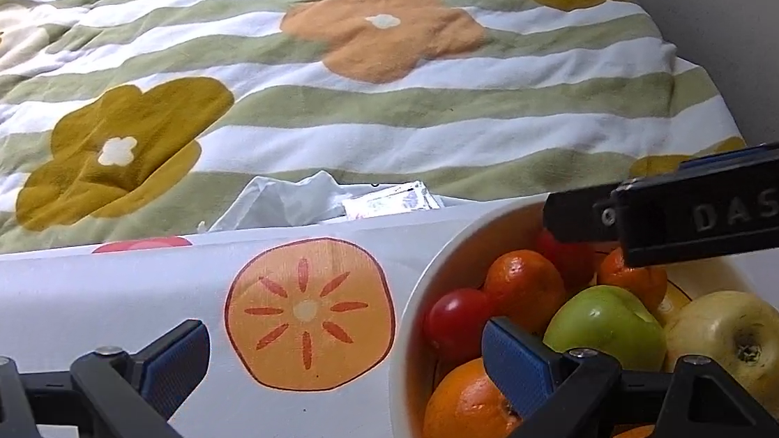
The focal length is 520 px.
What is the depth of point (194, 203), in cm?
50.5
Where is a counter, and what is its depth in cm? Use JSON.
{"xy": [75, 305], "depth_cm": 25.0}
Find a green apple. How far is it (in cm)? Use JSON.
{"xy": [605, 330], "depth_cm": 18.0}
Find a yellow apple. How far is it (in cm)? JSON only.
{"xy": [731, 351], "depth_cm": 15.8}
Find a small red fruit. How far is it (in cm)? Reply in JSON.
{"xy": [455, 323], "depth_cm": 20.2}
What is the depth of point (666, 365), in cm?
17.9
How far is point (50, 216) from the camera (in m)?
0.533
